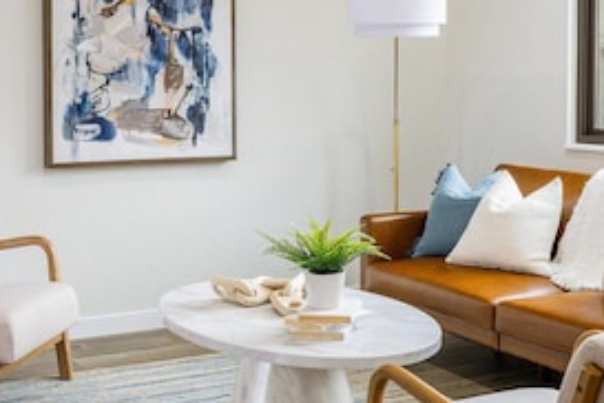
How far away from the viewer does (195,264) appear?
219 inches

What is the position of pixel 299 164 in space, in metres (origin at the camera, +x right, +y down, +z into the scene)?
(-0.01, -0.20, 5.80)

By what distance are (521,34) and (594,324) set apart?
7.79 ft

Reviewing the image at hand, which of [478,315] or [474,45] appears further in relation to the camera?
[474,45]

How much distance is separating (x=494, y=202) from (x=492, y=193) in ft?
0.23

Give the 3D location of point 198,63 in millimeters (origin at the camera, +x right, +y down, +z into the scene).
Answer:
(-510, -687, 5430)

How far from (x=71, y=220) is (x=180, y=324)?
191 cm

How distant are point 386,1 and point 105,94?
1.42 metres

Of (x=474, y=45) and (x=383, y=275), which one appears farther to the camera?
(x=474, y=45)

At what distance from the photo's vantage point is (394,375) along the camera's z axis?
2346 millimetres

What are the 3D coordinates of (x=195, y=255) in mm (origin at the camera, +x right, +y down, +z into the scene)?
(-530, 273, 5555)

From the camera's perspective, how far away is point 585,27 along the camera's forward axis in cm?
521

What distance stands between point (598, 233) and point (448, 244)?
2.51 feet

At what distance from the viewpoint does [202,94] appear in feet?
17.9

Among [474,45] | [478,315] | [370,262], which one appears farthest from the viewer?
[474,45]

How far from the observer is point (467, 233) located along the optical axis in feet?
15.3

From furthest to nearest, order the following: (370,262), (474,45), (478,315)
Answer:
(474,45)
(370,262)
(478,315)

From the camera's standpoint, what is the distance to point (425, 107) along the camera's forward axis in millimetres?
6125

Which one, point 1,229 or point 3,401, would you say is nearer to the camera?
point 3,401

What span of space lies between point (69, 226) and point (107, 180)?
0.93 ft

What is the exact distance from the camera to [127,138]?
531 cm

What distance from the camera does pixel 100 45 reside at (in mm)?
5206

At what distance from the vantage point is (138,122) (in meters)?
5.33
